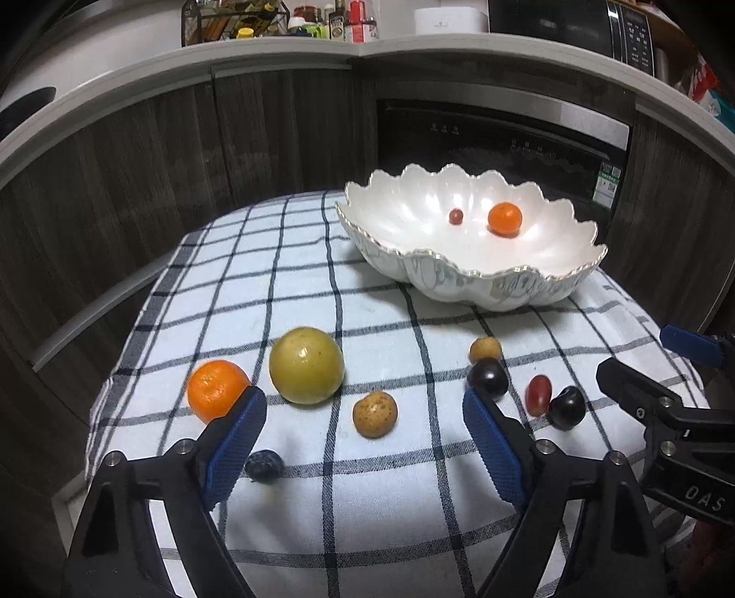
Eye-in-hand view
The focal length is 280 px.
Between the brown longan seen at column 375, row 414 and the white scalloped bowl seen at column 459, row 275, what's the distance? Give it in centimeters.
10.2 centimetres
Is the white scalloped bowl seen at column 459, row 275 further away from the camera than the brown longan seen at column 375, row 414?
yes
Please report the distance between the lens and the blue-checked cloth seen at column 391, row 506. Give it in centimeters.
12.2 centimetres
